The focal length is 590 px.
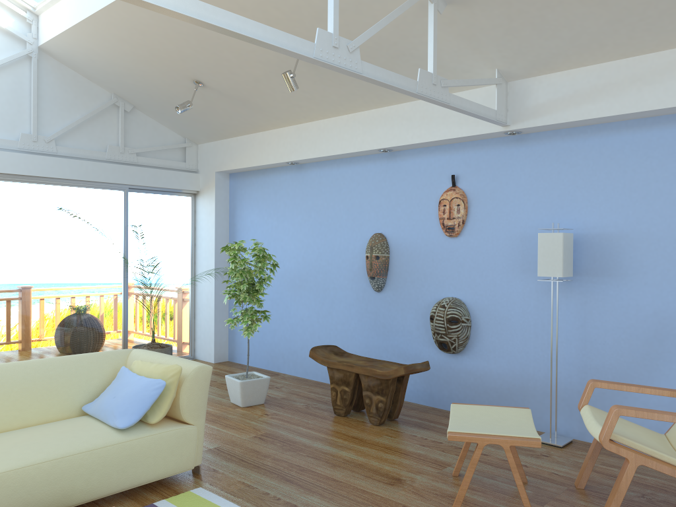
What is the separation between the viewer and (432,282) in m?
4.94

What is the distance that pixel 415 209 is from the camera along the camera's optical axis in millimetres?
5055

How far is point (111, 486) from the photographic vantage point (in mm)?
2953

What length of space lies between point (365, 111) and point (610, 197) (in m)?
2.19

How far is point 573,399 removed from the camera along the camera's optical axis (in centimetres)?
413

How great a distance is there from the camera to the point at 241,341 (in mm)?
6713

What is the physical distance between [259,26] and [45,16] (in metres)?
3.99

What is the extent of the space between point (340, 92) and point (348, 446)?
2870 millimetres

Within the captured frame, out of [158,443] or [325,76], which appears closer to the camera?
[158,443]

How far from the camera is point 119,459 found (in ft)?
9.79

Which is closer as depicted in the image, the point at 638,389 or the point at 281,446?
the point at 638,389

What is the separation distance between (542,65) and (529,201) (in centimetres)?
97

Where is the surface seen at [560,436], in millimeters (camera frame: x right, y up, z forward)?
(1563, -1289, 4119)

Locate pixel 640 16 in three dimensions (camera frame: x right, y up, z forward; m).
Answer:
(1.73, 1.36, 3.35)

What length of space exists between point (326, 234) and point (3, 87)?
331 centimetres

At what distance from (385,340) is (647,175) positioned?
2.53m

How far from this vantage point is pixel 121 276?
6.29m

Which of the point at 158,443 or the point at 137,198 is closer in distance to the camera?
the point at 158,443

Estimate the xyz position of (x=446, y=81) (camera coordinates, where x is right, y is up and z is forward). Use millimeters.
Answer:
(678, 1074, 3655)

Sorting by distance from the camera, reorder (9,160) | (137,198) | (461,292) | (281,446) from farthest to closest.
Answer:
(137,198) → (9,160) → (461,292) → (281,446)

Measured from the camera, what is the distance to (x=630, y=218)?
388 cm

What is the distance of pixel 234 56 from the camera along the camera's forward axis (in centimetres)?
488

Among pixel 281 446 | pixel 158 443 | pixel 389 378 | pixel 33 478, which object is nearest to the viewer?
pixel 33 478
